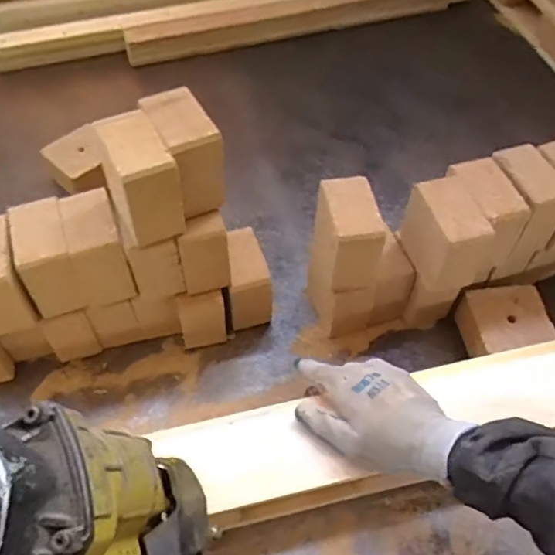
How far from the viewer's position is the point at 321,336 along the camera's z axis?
0.690m

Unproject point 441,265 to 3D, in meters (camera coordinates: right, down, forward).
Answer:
(0.167, -0.012, 0.570)

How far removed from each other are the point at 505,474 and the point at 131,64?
3.090 ft

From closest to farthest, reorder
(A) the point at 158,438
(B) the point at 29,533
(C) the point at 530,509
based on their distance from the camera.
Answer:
(B) the point at 29,533 < (C) the point at 530,509 < (A) the point at 158,438

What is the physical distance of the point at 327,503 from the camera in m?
0.577

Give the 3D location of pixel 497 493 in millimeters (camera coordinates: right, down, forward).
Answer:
(172, 169, 432)

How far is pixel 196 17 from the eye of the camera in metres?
1.075

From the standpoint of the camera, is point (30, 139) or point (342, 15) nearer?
point (30, 139)

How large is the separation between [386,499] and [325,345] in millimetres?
192

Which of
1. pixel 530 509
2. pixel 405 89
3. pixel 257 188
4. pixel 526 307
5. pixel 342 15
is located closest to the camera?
pixel 530 509

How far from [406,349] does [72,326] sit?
39.7cm

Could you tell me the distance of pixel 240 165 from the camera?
0.862 m

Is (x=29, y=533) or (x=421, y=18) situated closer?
(x=29, y=533)

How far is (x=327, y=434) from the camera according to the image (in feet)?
1.702

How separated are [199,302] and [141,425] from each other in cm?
15.2

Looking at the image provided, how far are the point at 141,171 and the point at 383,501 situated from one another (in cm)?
40.9

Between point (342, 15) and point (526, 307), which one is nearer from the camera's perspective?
point (526, 307)

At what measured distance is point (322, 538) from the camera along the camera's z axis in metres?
0.554

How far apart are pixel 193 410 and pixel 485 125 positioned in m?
0.701

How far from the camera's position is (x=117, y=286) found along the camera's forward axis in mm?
592

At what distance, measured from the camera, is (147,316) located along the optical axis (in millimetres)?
643

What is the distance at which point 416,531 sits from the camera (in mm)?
557

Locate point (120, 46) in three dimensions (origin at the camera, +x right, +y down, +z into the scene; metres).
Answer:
(-0.292, -0.429, 1.051)
